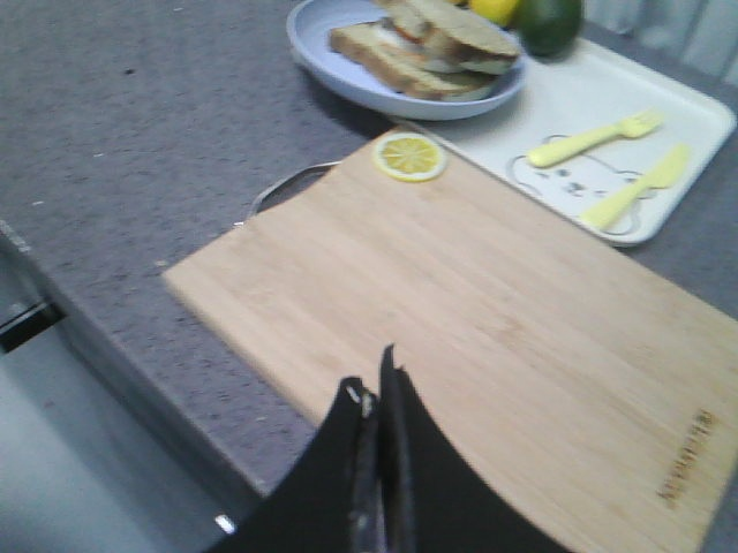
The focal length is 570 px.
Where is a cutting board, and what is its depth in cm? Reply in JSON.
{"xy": [484, 311], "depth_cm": 36.4}
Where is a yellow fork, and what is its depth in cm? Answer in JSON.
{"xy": [592, 137], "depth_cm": 51.1}
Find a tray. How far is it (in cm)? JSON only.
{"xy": [578, 105], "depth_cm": 56.3}
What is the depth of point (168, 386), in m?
0.325
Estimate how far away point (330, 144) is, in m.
0.486
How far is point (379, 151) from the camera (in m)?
0.453
